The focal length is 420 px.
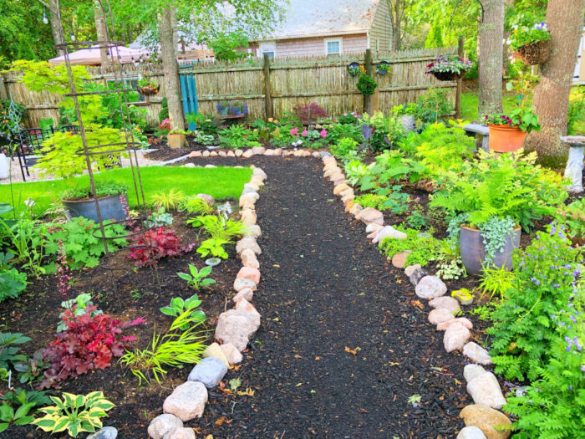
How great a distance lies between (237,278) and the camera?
363 cm

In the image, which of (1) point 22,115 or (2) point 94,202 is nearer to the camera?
(2) point 94,202

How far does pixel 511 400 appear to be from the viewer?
211cm

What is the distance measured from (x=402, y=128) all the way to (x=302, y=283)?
4.76 m

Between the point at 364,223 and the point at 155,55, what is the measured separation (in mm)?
9024

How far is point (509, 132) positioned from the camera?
5.09 metres

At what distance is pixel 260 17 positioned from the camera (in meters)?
12.7

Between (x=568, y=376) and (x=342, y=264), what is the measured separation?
233 cm

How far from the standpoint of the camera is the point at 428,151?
17.1 feet

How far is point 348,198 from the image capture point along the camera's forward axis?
5652 mm

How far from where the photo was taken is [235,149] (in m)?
9.09

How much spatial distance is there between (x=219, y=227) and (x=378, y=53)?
26.8 feet

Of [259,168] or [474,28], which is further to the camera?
[474,28]

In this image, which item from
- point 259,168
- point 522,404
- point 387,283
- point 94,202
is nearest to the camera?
point 522,404

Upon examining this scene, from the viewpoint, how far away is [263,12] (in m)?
10.8

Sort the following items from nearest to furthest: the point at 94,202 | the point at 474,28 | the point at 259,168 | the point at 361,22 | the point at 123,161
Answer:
1. the point at 94,202
2. the point at 259,168
3. the point at 123,161
4. the point at 361,22
5. the point at 474,28

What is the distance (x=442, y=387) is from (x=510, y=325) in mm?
545

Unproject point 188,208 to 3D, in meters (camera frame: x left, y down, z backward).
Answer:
(1.24, -0.13, -5.00)

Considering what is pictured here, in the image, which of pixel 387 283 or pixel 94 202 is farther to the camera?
pixel 94 202

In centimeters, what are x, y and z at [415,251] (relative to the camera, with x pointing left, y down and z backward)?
(-114, 29, -389)

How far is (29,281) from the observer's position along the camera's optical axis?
3.58 metres

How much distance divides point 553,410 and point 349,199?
388 cm

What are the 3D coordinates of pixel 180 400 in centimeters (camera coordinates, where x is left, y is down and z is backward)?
(61, 98, -227)
